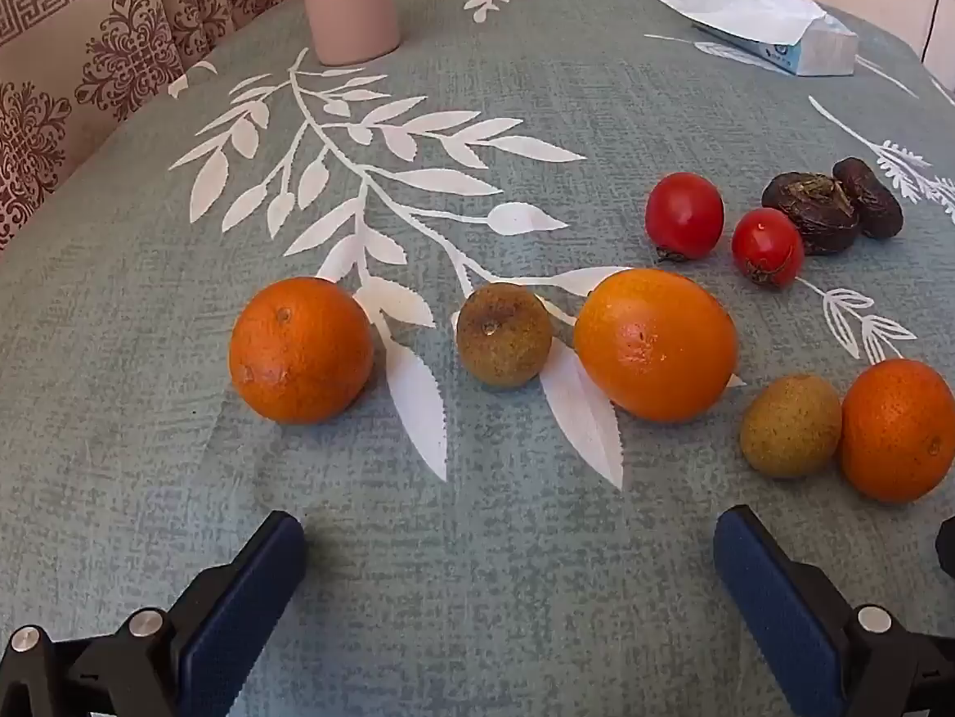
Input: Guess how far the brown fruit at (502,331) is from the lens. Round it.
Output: 5 in
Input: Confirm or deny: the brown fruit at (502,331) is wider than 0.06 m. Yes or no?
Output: no
